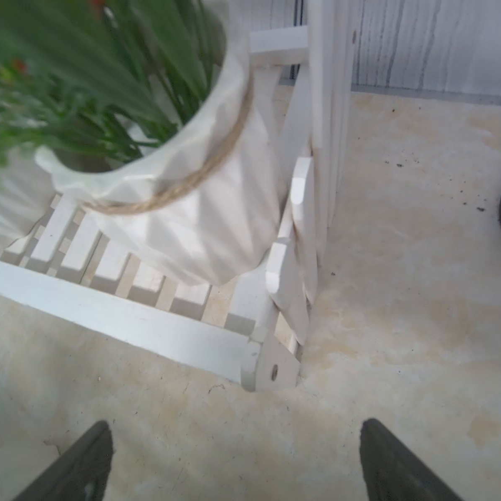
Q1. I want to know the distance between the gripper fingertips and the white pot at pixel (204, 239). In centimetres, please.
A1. Around 6.1 cm.

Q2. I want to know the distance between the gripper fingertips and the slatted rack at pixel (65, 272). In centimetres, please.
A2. Around 14.1 cm.

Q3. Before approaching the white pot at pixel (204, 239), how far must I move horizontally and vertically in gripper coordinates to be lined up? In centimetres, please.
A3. 1.3 cm left, 5.0 cm up.

